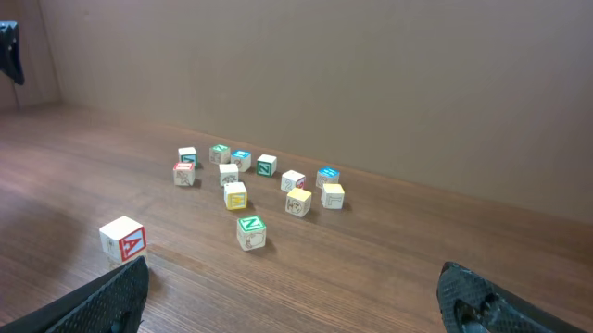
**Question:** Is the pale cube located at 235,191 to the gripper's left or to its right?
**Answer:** left

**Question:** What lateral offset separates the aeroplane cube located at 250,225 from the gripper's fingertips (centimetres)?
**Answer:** left: 6 centimetres

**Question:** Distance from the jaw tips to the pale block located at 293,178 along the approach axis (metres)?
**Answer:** roughly 0.38 metres

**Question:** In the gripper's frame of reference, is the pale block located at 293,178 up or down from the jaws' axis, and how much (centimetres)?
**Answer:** down: 16 centimetres

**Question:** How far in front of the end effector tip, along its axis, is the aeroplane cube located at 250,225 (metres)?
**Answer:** roughly 0.24 metres

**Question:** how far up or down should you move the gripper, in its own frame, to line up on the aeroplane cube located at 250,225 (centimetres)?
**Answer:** down: 15 centimetres

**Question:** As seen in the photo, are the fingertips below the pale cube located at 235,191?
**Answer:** yes

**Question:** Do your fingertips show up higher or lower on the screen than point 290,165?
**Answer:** lower

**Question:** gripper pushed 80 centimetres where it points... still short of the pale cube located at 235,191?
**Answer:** no

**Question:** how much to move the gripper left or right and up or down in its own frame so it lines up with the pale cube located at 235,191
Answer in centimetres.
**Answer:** left: 9 centimetres, down: 15 centimetres

